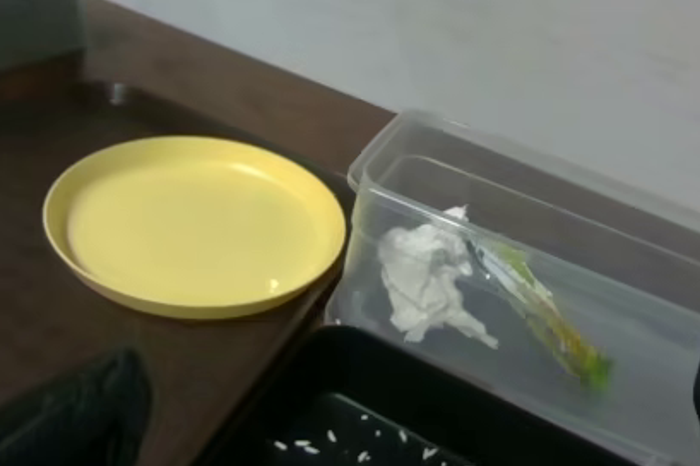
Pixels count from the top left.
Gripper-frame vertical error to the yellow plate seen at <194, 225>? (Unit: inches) down 4.2 in
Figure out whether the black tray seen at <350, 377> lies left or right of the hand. left
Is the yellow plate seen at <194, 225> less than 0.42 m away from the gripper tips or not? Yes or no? yes
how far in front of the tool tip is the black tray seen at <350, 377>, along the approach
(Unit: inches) about 5.9 in
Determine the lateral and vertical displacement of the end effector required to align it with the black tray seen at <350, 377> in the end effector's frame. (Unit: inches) left 1.3 in and down 5.5 in
